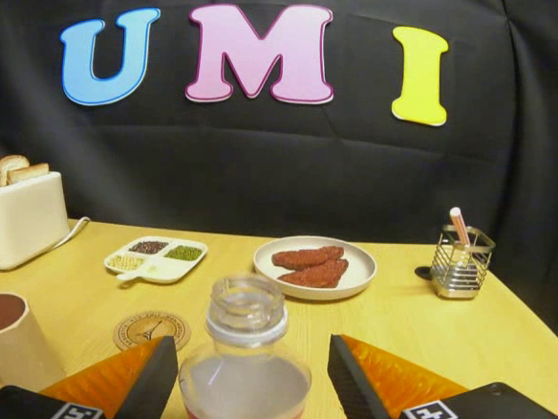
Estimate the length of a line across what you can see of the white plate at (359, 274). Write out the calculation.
Physical size: about 18.9 cm
Opposite edges: (255, 267), (375, 267)
Size in pixels = 375 - 255 = 120 px
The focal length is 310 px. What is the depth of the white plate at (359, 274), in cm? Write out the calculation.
Depth = focal length * physical size / size in pixels = 310 * 18.9 / 120 = 48.8 cm
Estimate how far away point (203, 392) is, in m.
0.113
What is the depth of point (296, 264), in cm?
48.6
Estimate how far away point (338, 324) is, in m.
0.350
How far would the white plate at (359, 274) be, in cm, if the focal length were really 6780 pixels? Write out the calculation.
Depth = focal length * physical size / size in pixels = 6780 * 18.9 / 120 = 1067.8 cm
